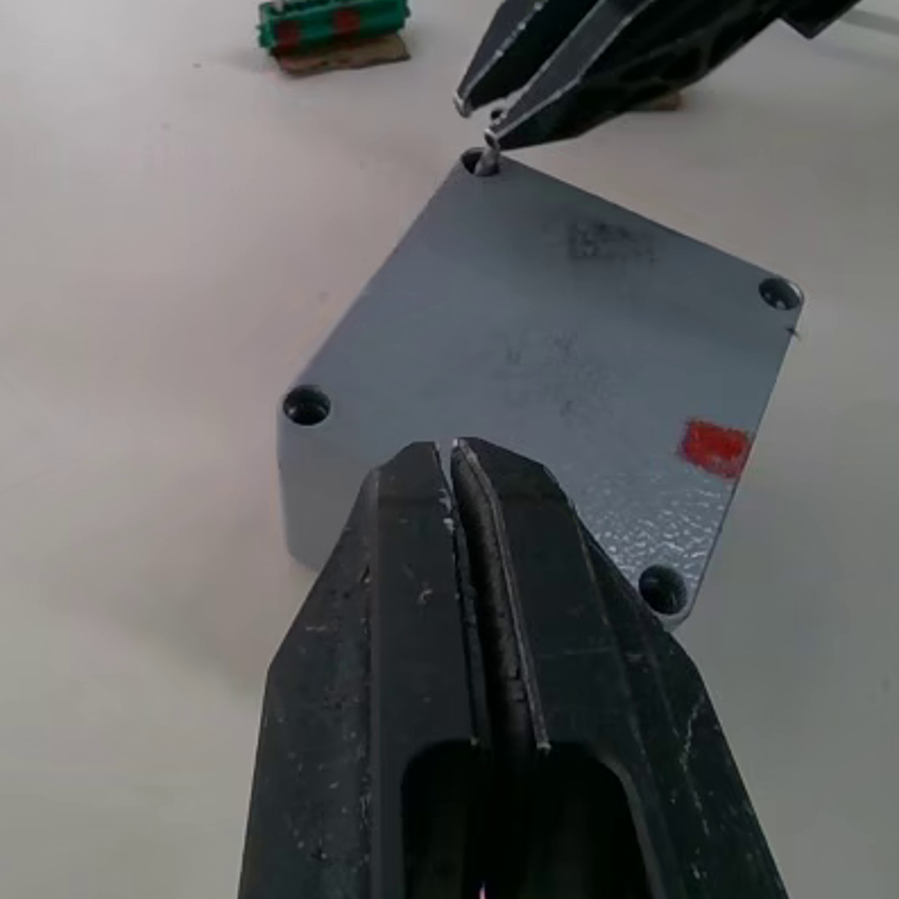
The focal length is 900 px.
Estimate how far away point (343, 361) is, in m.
0.15
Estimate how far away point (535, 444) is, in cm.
14.3
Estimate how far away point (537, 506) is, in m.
0.08
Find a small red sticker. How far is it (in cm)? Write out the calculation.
Pixel: (714, 447)
Endpoints: (682, 439), (745, 458)
Size in pixels = √((745 - 682)² + (458 - 439)²) = 66 px
True size ≈ 1.1 cm
Depth = focal length · true size / size in pixels = 900 · 1.1 / 66 = 15.0 cm
